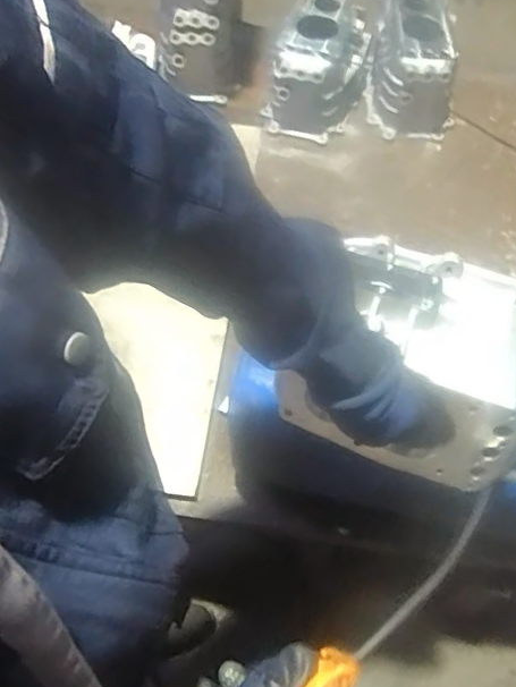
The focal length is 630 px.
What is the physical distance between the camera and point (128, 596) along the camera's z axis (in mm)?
277

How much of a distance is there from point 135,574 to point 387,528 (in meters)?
0.689

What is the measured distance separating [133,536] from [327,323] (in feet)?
0.755

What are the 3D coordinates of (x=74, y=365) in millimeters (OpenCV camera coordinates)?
(-73, 9, 257)

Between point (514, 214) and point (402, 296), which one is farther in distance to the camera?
point (514, 214)

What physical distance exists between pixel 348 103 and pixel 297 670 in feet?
4.015

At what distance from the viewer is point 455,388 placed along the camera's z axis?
1.833 feet

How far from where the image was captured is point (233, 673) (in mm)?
412

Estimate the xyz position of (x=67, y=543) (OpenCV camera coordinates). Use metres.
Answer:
(-0.082, 0.087, 0.270)

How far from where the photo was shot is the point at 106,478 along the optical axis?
0.299 metres

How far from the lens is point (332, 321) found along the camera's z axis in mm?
475

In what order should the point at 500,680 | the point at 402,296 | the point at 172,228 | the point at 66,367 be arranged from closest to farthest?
the point at 66,367
the point at 172,228
the point at 402,296
the point at 500,680

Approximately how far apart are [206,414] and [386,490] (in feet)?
1.025

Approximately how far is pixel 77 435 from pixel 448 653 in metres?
1.314

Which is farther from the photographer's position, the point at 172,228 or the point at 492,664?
the point at 492,664

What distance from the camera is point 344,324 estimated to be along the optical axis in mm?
488

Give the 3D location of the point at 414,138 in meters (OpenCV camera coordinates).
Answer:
(0.336, -0.434, 1.385)

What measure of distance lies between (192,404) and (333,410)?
20.77 inches

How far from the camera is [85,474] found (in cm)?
29.1

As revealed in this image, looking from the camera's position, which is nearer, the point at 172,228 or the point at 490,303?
the point at 172,228

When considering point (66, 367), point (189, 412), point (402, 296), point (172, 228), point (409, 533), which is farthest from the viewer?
point (189, 412)

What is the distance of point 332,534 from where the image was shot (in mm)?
935

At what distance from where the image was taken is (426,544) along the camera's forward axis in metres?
0.887
